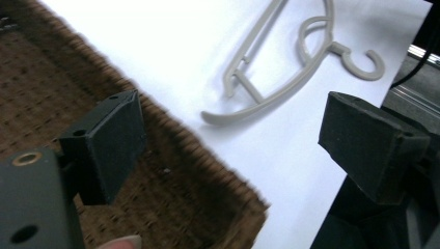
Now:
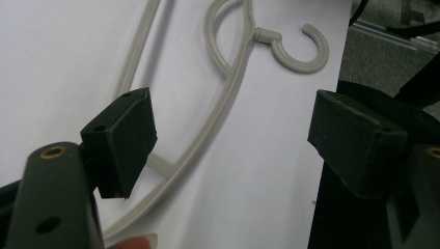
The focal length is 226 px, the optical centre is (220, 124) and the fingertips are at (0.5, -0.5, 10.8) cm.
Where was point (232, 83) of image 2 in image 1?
[309, 69]
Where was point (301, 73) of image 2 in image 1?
[360, 78]
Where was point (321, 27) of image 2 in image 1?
[381, 54]
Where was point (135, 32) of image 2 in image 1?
[251, 25]
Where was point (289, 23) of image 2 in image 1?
[357, 46]
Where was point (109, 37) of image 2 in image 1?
[233, 24]
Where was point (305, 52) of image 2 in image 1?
[366, 66]
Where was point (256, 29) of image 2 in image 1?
[333, 42]
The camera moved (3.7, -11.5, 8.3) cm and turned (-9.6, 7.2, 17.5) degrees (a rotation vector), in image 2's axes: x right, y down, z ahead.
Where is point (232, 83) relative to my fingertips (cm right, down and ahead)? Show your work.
Match in image 1: (309, 69)
Lens distortion: small
With the camera's turn undone = (309, 69) rotated by (9.6, -7.2, -17.5) degrees = (256, 9)
Shift in y = 9 - 83 = -74 px
Pixels from centre = 9 - 124 = -115 px
Depth = (focal length * move down - pixels from centre * move ahead) / shift = (226 * (-11.5) - (-115) * 8.3) / (-74) = (-2599 - (-954.5)) / (-74) = -1644.5 / (-74) = 22.2 cm
Right of the camera = (x - centre x) * depth / focal length = (232 - 220) * 22.2 / 226 = 1.2 cm
Down from the camera = (y - centre y) * depth / focal length = (83 - 124) * 22.2 / 226 = -4.0 cm
From the fingertips = (right, down, depth) - fingertips = (1.2, -4.0, 22.2) - (0.5, -0.5, 10.8) = (0.7, -3.5, 11.4) cm
Between the fingers? no
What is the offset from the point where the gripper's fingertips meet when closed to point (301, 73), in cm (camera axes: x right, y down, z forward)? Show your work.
Match in image 1: (360, 78)
Lens distortion: small
With the camera's turn undone = (360, 78) rotated by (9.6, -7.2, -17.5) degrees = (306, 5)
Shift in y = 5 - 73 = -68 px
Pixels from centre = 5 - 124 = -119 px
Depth = (focal length * move down - pixels from centre * move ahead) / shift = (226 * (-11.5) - (-119) * 8.3) / (-68) = (-2599 - (-987.7)) / (-68) = -1611.3 / (-68) = 23.7 cm
Right of the camera = (x - centre x) * depth / focal length = (301 - 220) * 23.7 / 226 = 8.5 cm
Down from the camera = (y - centre y) * depth / focal length = (73 - 124) * 23.7 / 226 = -5.3 cm
From the fingertips = (right, down, depth) - fingertips = (8.5, -5.3, 23.7) - (0.5, -0.5, 10.8) = (8.0, -4.8, 12.9) cm
Between the fingers? no
